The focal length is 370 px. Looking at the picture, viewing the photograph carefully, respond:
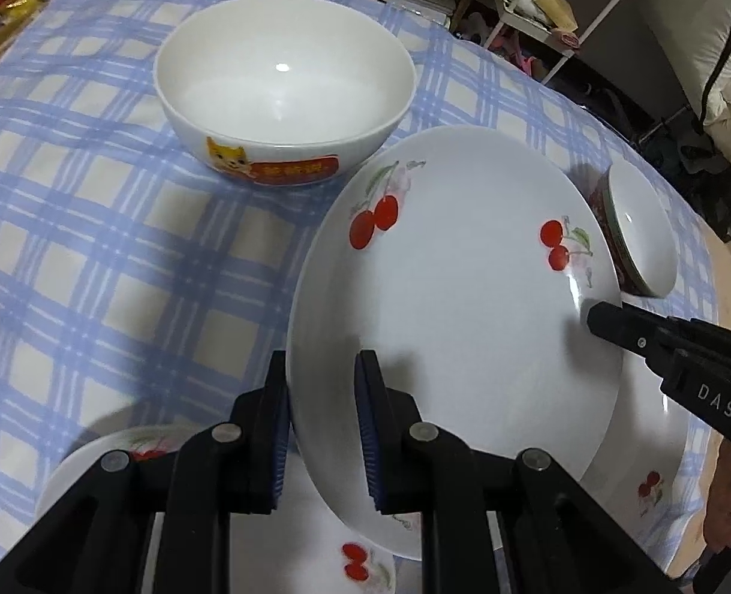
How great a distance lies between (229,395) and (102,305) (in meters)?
0.08

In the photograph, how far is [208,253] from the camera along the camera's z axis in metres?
0.17

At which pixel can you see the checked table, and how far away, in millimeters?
(90, 236), 153 millimeters

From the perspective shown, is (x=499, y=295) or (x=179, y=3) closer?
(x=499, y=295)

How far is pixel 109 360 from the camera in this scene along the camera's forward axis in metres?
0.15

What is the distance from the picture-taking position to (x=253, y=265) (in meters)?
0.18

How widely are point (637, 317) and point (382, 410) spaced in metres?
0.15

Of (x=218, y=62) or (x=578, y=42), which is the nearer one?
(x=218, y=62)

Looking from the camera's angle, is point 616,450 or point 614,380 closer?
point 614,380

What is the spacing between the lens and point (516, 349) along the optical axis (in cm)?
17.6

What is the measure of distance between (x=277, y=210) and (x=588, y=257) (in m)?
0.17

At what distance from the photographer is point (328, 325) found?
0.12 meters

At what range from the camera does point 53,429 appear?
13.3cm

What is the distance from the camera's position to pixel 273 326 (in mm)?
176

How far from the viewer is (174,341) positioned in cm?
16.3

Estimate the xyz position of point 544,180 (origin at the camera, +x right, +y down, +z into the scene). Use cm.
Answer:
(9.2, -5.7, 16.6)

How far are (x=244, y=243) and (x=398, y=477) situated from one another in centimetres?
14.5

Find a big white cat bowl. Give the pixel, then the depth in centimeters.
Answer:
[283,75], 19.5 centimeters

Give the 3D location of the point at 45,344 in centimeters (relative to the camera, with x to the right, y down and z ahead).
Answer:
(-16.3, 2.9, 13.7)
